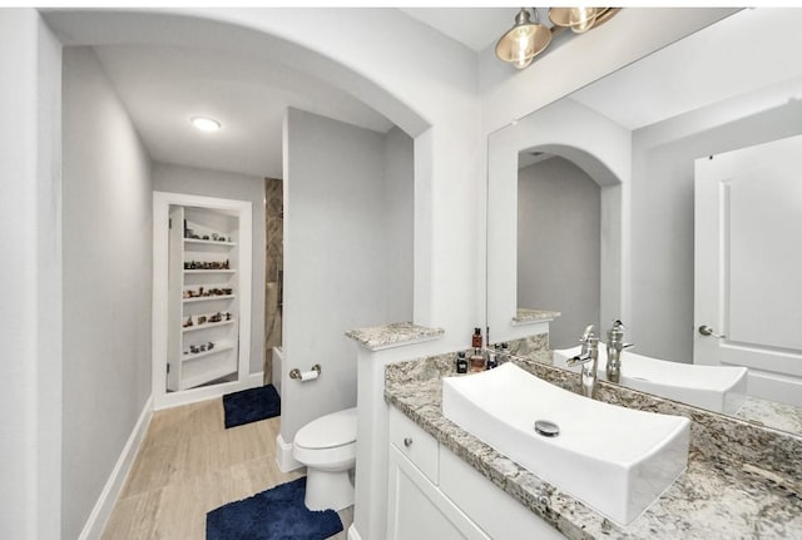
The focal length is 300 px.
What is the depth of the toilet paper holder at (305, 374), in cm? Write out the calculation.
Endpoints: (289, 376), (321, 370)
Physical size ≈ 22.0 cm
Apparent size = √((321 - 289)² + (376 - 370)²) = 33 px
Depth = focal length · physical size / apparent size = 300 · 22.0 / 33 = 200.0 cm
